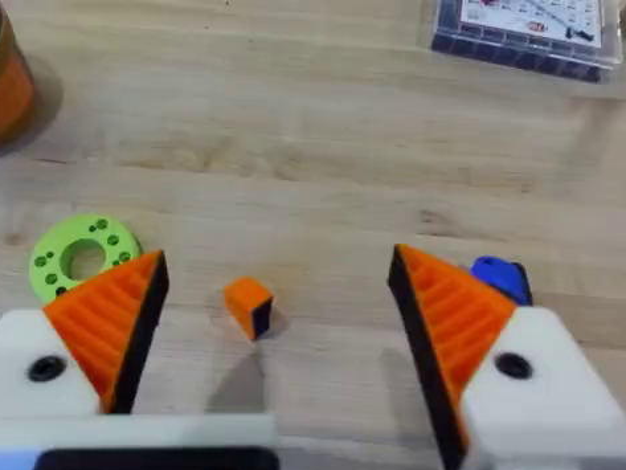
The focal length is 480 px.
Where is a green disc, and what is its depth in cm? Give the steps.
Position in the image: (86, 232)
Endpoints: (29, 275), (123, 226)
Apparent size = √((123 - 29)² + (275 - 226)²) = 106 px
Actual size ≈ 8.4 cm
Distance from the camera = focal length × actual size / apparent size = 480 × 8.4 / 106 = 38.0 cm
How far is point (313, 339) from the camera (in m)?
0.402
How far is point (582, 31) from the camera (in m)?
0.513
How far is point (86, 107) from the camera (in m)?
0.496
